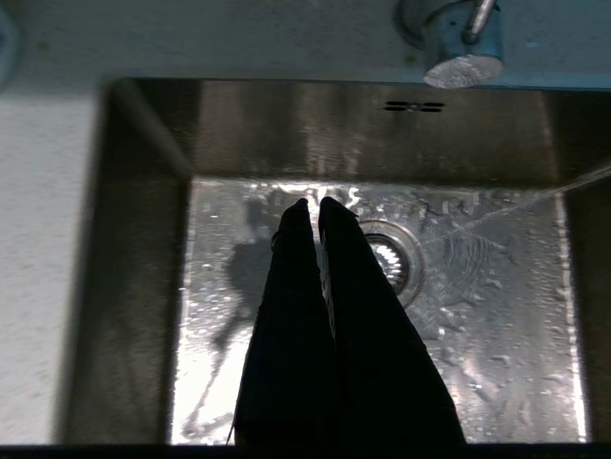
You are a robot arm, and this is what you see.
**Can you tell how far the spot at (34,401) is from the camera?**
24.0 cm

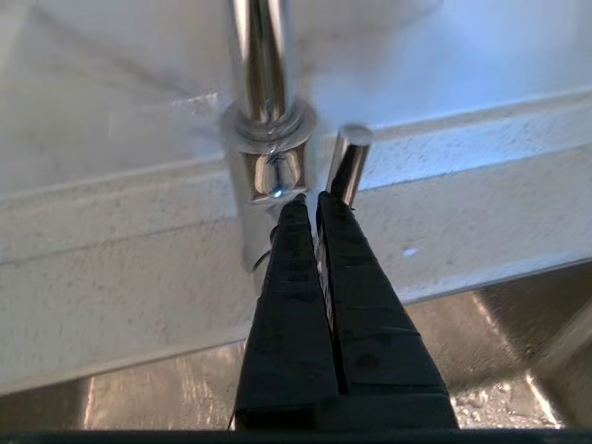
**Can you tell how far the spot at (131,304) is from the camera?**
22.1 cm

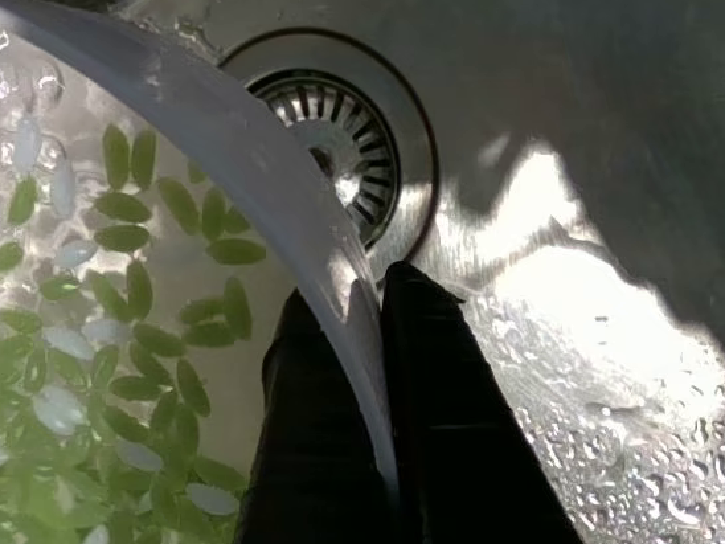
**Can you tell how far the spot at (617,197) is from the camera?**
31.1 cm

